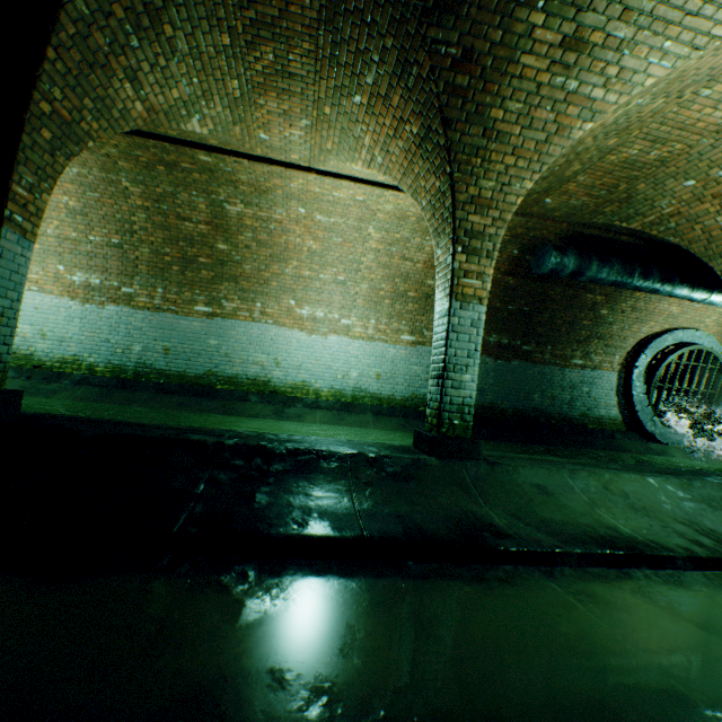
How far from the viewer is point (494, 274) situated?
902cm

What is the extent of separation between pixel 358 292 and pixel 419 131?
4.95m

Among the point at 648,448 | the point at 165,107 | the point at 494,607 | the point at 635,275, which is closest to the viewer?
the point at 494,607

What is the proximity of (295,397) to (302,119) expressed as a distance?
5.62 metres

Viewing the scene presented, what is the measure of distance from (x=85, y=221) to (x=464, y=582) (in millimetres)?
9525

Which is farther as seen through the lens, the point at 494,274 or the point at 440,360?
the point at 494,274

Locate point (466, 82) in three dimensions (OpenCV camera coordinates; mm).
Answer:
(1043, -2750, 3570)

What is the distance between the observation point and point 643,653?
6.01ft

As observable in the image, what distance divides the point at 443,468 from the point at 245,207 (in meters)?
6.66

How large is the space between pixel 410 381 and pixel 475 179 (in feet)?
19.2

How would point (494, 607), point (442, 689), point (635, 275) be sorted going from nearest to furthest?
1. point (442, 689)
2. point (494, 607)
3. point (635, 275)

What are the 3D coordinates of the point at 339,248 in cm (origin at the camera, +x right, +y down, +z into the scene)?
(-51, -261, 838)

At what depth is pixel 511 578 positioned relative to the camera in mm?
2457

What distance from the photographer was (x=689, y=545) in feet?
10.3

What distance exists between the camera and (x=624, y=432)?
404 inches

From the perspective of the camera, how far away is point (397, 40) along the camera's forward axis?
3.51m

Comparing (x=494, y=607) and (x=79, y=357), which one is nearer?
(x=494, y=607)

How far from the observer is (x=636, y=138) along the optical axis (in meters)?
4.80

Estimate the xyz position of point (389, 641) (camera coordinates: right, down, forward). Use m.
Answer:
(0.14, 1.33, 1.71)

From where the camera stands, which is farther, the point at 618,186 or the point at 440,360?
the point at 618,186

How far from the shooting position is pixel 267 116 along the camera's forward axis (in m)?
5.20

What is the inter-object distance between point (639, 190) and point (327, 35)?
17.2 feet

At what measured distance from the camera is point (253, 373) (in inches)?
339
